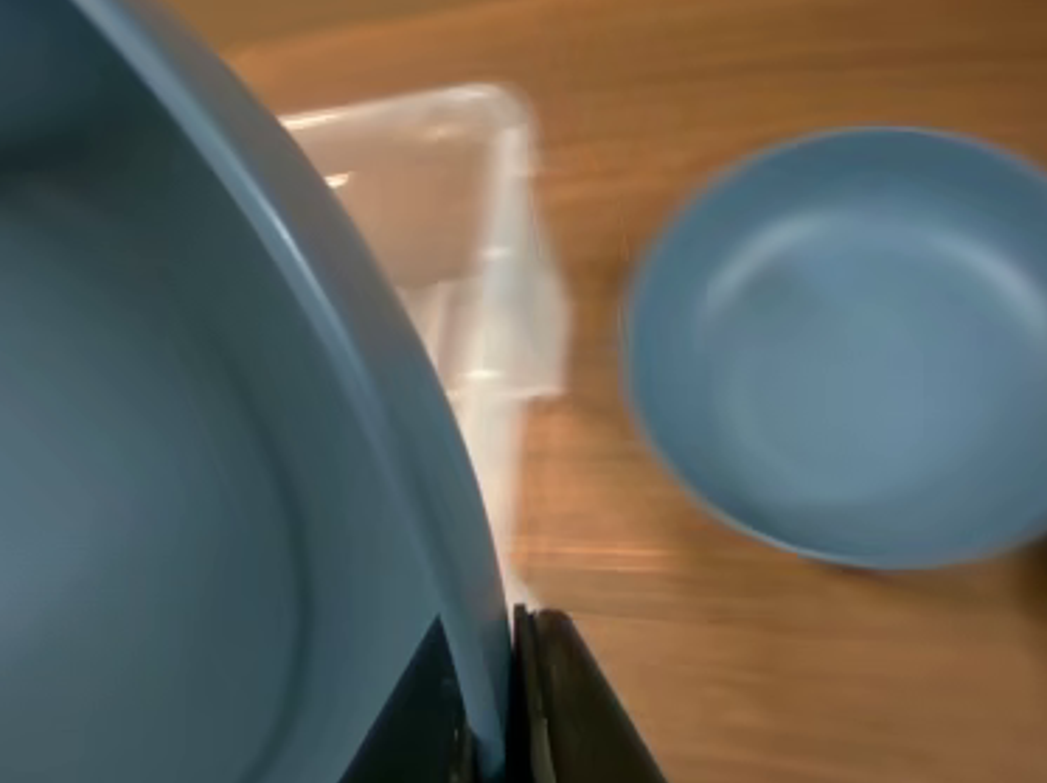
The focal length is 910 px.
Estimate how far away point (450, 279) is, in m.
0.509
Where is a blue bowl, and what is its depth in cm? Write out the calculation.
Position in the image: (894, 318)
Edges: (801, 552), (967, 137)
Apparent size = sqrt((967 - 801)**2 + (552 - 137)**2) = 447 px
Actual size ~ 20.1 cm
Distance from the camera = focal length * actual size / apparent size = 910 * 20.1 / 447 = 40.9 cm
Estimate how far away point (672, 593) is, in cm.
39.5
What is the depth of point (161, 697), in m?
0.131
